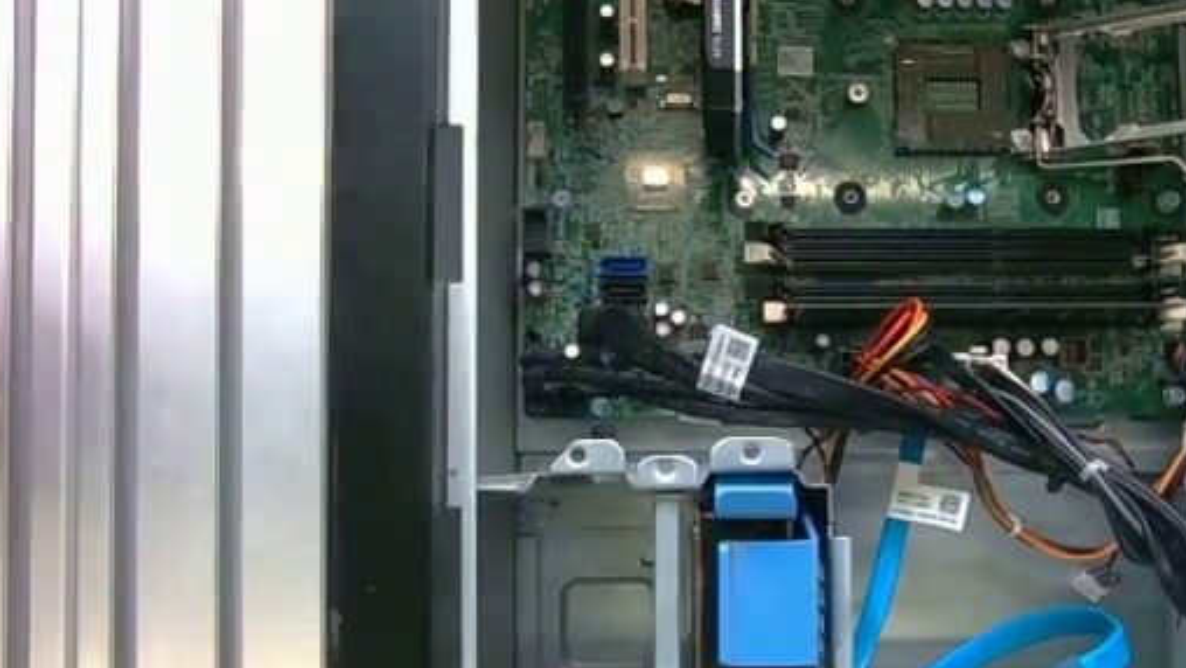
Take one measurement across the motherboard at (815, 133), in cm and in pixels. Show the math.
Real span ≈ 22.2 cm
Edges: (524, 133), (1147, 133)
Apparent span = 1147 − 524 = 623 px
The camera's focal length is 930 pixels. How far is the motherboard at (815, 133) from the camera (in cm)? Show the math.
Depth = focal length × real span ÷ apparent span = 930 × 22.2 ÷ 623 = 33.1 cm
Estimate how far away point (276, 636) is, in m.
0.349
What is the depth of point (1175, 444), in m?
0.344
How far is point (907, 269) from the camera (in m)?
0.329
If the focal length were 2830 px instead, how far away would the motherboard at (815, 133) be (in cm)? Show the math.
Depth = focal length × real span ÷ apparent span = 2830 × 22.2 ÷ 623 = 100.8 cm
